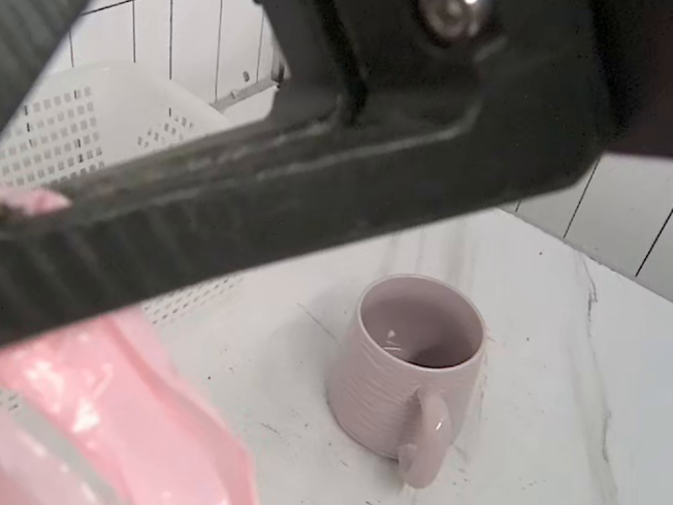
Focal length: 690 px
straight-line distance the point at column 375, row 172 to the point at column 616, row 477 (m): 0.523
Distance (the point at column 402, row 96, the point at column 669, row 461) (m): 0.552
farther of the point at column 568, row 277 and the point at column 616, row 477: point at column 568, row 277
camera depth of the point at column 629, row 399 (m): 0.590
